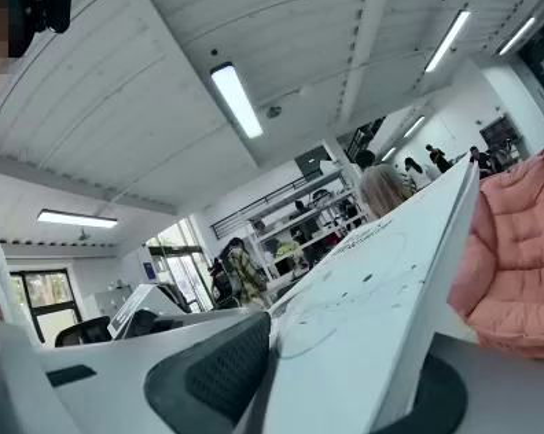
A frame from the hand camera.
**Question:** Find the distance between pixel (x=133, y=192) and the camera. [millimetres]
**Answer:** About 3167 millimetres from the camera.

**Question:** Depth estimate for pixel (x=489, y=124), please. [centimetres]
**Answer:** 273.9 centimetres or so.

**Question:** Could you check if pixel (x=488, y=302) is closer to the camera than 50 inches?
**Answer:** yep

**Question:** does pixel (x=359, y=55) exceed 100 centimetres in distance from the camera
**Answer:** yep

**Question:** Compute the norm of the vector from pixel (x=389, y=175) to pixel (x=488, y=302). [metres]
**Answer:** approx 1.677 metres

